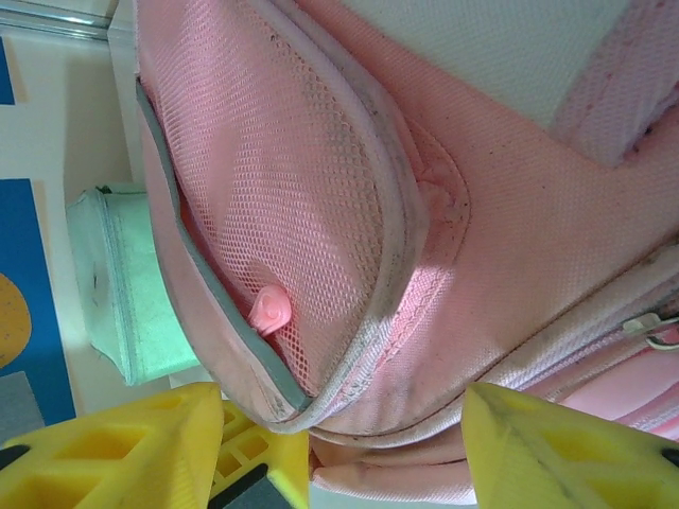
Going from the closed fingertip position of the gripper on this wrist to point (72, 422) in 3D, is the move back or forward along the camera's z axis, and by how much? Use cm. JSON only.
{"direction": "back", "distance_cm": 2.2}

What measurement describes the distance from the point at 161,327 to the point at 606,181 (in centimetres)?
47.4

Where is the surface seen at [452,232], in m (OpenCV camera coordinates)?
(0.029, -0.005, 0.103)

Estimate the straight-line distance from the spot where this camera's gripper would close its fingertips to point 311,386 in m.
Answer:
0.039

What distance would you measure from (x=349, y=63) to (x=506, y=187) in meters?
0.047

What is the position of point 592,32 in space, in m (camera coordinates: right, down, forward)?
(0.039, -0.034, 0.063)

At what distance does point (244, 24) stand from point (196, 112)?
0.149ft

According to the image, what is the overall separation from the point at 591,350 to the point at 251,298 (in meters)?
0.106

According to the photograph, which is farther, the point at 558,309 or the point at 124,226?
the point at 124,226

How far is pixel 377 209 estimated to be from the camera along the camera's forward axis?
0.306 feet

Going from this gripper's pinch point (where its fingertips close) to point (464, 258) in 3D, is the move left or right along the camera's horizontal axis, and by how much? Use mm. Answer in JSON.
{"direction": "right", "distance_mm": 31}

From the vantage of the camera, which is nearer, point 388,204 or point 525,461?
point 525,461

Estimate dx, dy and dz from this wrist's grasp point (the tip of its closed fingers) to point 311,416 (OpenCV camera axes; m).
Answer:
(-0.009, 0.017, 0.035)

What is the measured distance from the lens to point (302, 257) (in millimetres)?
119

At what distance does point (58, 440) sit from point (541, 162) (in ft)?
0.321

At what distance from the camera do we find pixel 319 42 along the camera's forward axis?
0.103 metres

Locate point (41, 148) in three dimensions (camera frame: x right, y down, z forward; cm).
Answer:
(-44.0, -15.6, 61.6)

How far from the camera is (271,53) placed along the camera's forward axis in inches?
4.55

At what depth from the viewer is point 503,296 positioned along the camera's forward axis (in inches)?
3.85

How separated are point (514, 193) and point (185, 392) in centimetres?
8.0

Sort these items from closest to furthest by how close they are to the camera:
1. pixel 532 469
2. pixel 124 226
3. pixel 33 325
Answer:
pixel 532 469
pixel 124 226
pixel 33 325

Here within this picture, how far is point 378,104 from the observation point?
0.308 feet

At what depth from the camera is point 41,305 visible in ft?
1.984

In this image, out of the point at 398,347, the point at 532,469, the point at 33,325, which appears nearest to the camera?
the point at 532,469

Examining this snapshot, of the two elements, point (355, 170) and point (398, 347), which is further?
point (398, 347)

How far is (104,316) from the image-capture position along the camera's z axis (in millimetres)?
486

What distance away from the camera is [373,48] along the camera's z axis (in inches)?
3.89
